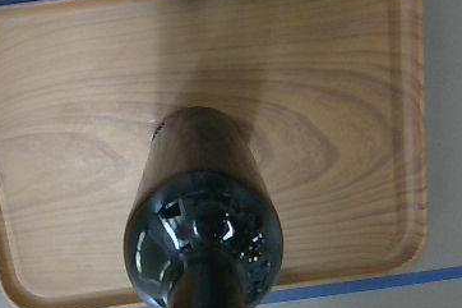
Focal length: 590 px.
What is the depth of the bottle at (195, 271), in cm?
26.1
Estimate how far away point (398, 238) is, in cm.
44.7
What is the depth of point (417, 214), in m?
0.44
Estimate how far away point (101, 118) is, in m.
0.42
